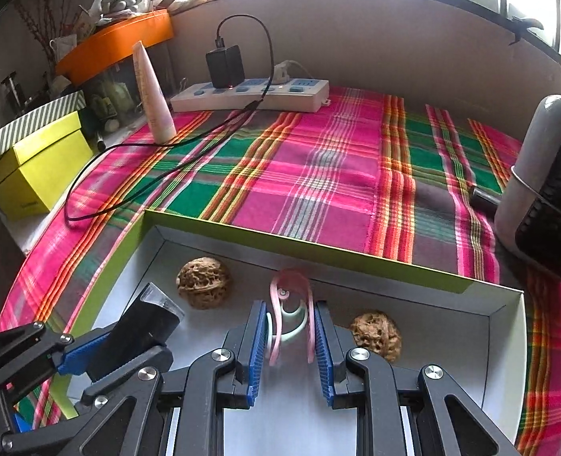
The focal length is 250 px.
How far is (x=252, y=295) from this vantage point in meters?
0.14

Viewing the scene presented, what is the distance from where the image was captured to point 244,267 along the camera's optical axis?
149 millimetres

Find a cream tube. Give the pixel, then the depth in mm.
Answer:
[155, 98], 243 mm

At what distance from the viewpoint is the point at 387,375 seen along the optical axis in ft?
0.20

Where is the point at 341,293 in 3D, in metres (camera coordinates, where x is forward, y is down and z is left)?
(0.131, 0.036, -0.034)

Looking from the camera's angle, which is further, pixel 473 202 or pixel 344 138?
pixel 344 138

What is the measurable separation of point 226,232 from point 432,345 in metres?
0.13

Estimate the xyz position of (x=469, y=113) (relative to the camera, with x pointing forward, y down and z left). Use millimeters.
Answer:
(308, -215, -335)

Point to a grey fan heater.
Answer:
[559,185]

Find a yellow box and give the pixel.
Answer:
(38, 170)

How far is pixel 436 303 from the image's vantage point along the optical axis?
111 mm

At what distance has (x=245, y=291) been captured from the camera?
14.0cm

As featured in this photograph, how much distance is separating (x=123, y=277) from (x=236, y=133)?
0.20m

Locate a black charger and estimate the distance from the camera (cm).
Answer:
[225,68], 30.4 cm

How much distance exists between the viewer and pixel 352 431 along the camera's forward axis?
0.08 meters

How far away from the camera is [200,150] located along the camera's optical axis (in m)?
0.26

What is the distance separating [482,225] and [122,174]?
0.38 meters

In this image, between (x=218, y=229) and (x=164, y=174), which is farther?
(x=164, y=174)

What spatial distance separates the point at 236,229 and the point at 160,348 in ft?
0.24

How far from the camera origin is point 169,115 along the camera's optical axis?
0.897 feet

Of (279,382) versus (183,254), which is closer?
(279,382)
